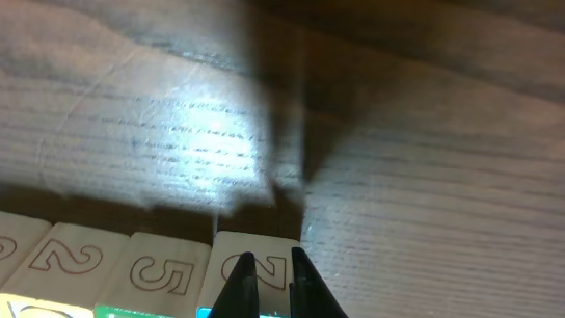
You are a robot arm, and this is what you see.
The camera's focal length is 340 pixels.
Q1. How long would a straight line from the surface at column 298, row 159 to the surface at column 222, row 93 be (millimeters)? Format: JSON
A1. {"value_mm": 30}

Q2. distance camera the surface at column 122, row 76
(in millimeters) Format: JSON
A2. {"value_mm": 89}

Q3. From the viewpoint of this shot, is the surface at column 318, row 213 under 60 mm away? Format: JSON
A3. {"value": false}

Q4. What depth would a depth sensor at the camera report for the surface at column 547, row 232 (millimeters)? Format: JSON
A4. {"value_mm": 115}

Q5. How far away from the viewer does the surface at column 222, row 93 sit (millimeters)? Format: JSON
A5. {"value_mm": 91}

